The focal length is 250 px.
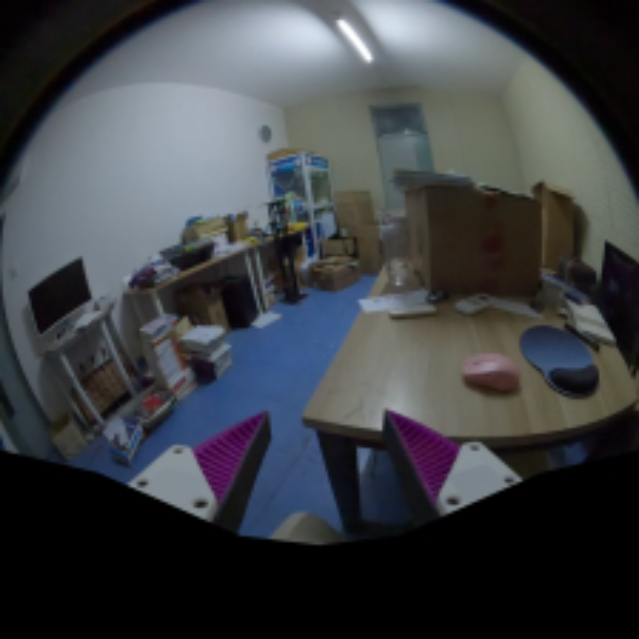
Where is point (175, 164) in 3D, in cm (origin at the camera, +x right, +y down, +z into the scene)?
(-148.4, -158.9, 184.9)

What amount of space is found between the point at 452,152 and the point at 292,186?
100.39 inches

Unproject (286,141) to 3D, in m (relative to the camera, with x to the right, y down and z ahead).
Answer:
(-0.597, -3.187, 3.614)

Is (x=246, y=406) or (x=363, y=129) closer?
(x=246, y=406)

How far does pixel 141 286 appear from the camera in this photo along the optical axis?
1.435m

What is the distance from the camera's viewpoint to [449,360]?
404 mm

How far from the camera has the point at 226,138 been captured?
94.41 inches

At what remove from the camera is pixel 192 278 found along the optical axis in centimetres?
222.0

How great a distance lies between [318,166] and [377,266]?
178.3 centimetres

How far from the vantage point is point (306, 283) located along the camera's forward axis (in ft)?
10.178

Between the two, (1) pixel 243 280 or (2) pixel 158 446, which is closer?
(2) pixel 158 446

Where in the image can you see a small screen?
(58, 292)

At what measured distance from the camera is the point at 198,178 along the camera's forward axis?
2171 millimetres

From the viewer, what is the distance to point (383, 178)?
3390 millimetres

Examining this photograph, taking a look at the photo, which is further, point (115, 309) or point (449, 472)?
point (115, 309)

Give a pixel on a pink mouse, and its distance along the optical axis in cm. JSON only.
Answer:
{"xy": [492, 372], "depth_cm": 31.3}

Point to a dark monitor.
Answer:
(620, 286)

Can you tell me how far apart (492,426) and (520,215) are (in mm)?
614

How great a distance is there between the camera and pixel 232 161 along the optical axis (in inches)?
102.04

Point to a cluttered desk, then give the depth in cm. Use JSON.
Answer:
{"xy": [215, 261], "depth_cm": 195.2}

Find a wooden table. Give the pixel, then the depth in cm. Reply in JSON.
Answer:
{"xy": [400, 358], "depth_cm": 44.0}

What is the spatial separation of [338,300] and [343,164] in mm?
2530
